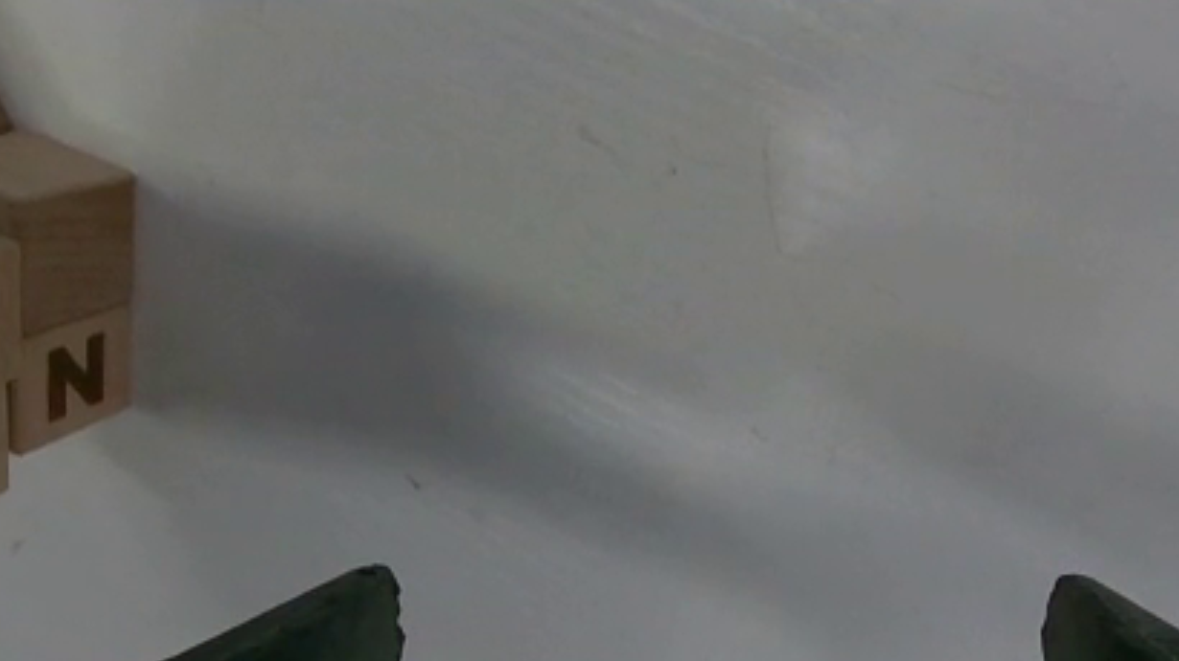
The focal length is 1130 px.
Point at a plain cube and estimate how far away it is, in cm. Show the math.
Position in the image: (24, 188)
Edges: (11, 133), (42, 329)
Size in pixels = sqrt((42 - 11)^2 + (329 - 133)^2) = 198 px
True size ≈ 4.2 cm
Depth = focal length * true size / size in pixels = 1130 * 4.2 / 198 = 24.0 cm
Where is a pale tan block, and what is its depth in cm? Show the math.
Position in the image: (76, 383)
Edges: (10, 401), (129, 358)
Size in pixels = sqrt((129 - 10)^2 + (401 - 358)^2) = 127 px
True size ≈ 2.8 cm
Depth = focal length * true size / size in pixels = 1130 * 2.8 / 127 = 24.9 cm
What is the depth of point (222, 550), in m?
0.28
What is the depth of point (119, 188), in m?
0.24
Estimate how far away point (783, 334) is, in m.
0.21
